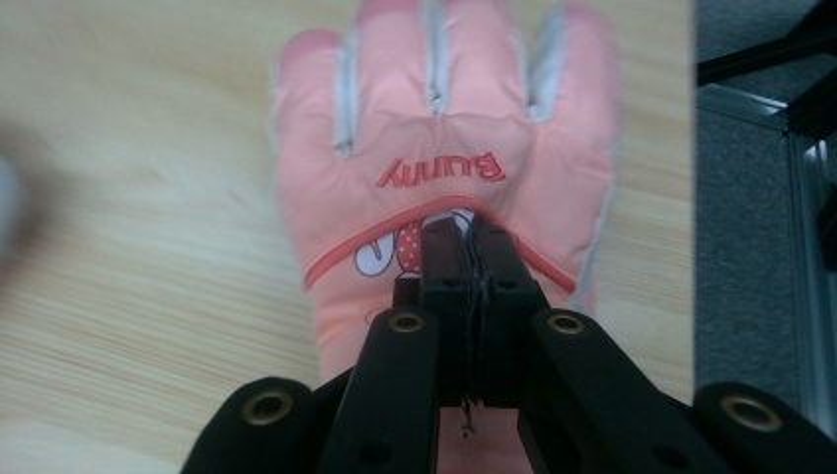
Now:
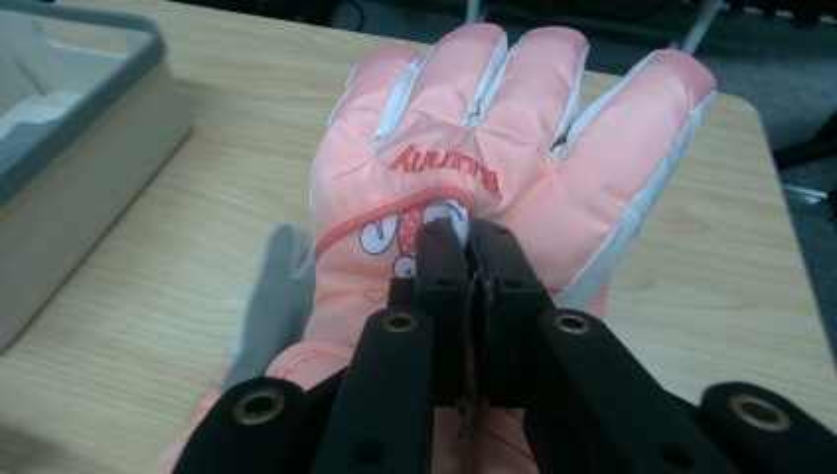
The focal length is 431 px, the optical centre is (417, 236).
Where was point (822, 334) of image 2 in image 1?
[687, 346]
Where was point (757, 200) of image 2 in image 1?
[648, 113]
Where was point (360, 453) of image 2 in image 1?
on the gripper
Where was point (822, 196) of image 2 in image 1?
[781, 106]
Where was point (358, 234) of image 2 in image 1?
moved
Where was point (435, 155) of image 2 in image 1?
moved
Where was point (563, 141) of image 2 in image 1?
moved
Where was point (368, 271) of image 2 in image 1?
moved
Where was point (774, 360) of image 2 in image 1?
hidden
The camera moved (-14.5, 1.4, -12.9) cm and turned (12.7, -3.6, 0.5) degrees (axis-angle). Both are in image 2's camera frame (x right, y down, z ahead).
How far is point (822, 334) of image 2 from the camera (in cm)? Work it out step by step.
In image 1: (687, 346)
Lens distortion: small
With the camera's turn undone = (687, 346) rotated by (-12.7, 3.6, -0.5) degrees = (755, 461)
Parallax in y = 461 - 334 = 127 px
Pixels from centre = 461 - 236 = 225 px
Depth = (focal length * move down - pixels from centre * move ahead) / parallax = (431 * 1.4 - 225 * (-12.9)) / 127 = (603.4 - (-2902.5)) / 127 = 3505.9 / 127 = 27.6 cm
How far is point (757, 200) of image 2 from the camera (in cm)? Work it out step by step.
In image 1: (648, 113)
Lens distortion: small
With the camera's turn undone = (648, 113) rotated by (-12.7, 3.6, -0.5) degrees = (674, 207)
Parallax in x = 674 - 757 = -83 px
Pixels from centre = 674 - 417 = 257 px
Depth = (focal length * move right - pixels from centre * move ahead) / parallax = (431 * (-14.5) - 257 * (-12.9)) / (-83) = (-6249.5 - (-3315.3)) / (-83) = -2934.2 / (-83) = 35.4 cm
